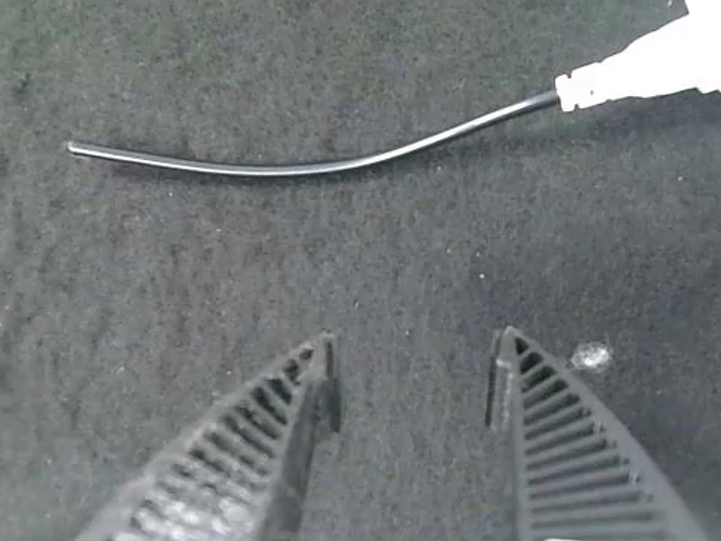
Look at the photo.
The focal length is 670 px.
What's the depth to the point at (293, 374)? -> about 11.8cm
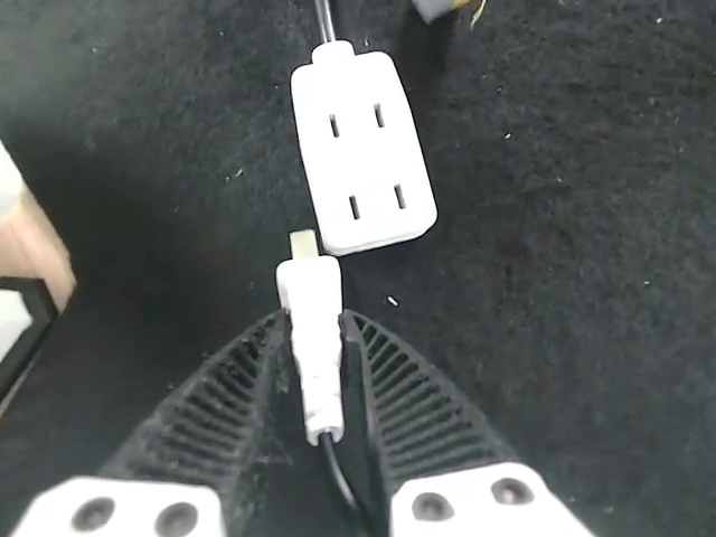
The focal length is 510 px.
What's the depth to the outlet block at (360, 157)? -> about 13.0cm
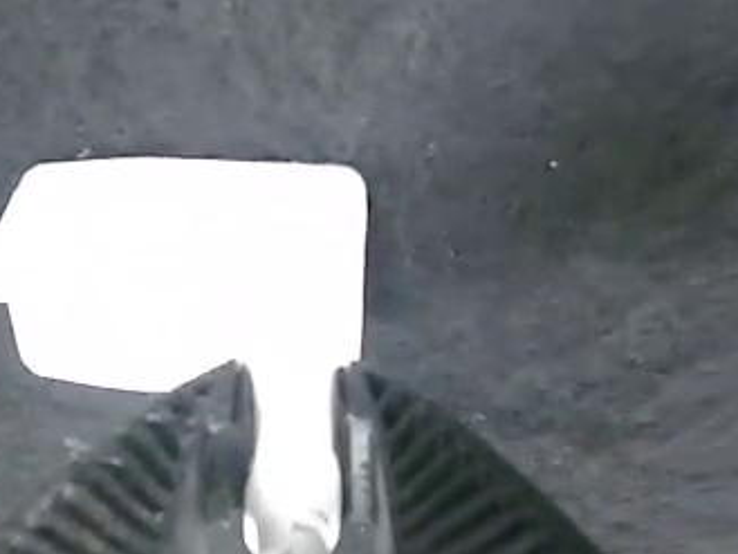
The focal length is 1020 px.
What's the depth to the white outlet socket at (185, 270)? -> about 13.8cm
